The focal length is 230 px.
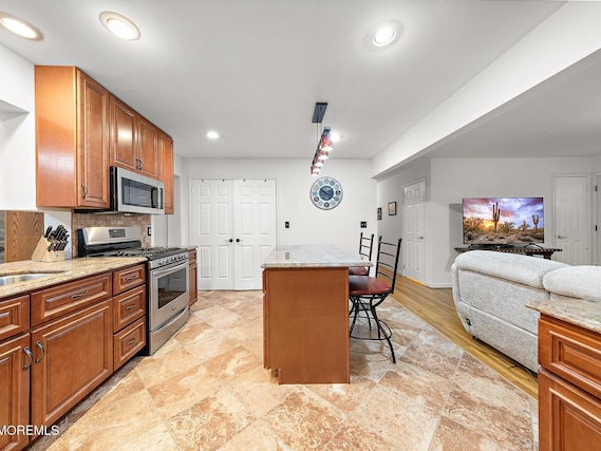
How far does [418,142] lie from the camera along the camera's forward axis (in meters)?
2.91

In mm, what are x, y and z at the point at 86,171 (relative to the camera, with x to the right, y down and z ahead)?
(-1753, -439, 1830)

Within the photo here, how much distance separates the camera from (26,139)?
1.74 m

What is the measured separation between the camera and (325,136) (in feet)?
7.40

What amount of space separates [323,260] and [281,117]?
1776mm

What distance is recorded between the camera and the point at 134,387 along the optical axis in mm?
1683

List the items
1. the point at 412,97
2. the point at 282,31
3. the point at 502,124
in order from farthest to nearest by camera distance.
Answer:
1. the point at 502,124
2. the point at 412,97
3. the point at 282,31

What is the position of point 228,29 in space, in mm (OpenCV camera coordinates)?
(-455, -1226, 1441)

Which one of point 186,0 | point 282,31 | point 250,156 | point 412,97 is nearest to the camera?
point 186,0

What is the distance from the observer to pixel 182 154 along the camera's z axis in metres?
4.00

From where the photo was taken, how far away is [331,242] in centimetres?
453

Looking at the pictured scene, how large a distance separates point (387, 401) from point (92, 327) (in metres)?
2.05

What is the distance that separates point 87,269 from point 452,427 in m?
2.51

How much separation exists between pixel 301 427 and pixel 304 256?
1164mm

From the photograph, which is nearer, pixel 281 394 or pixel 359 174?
pixel 281 394

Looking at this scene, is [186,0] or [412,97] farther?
[412,97]

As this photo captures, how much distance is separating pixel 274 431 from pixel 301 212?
3.41 metres

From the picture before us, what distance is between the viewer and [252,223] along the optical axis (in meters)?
4.30

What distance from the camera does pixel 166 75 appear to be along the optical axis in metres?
1.87

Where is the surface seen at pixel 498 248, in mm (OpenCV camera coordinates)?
(3331, 394, 4123)

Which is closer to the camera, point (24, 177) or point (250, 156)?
point (24, 177)

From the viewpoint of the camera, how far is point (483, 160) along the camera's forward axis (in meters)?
4.55

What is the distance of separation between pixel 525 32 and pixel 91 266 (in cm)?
334
